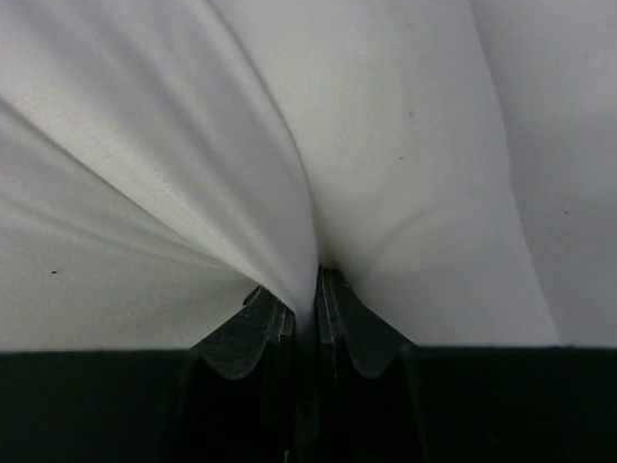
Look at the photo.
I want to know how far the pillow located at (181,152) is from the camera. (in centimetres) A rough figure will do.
Approx. 12 cm.
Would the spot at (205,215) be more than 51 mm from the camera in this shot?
Yes.
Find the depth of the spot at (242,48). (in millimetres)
Approx. 125 mm.
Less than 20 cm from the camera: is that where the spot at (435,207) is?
Yes.
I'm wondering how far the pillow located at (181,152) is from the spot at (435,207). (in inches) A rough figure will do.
Approx. 3 in.
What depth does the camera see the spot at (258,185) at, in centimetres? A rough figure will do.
Approx. 12 cm.
